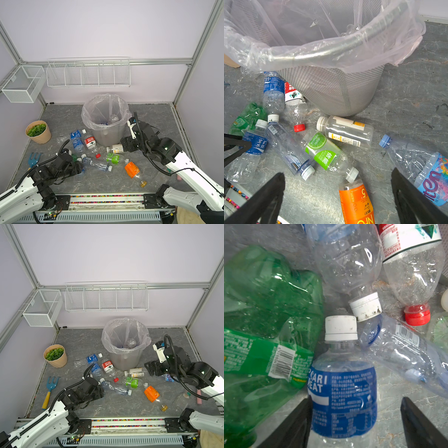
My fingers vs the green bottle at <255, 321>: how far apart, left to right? left: 77 mm
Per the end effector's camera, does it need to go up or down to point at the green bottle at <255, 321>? up
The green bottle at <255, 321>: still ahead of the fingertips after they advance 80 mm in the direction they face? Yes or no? no
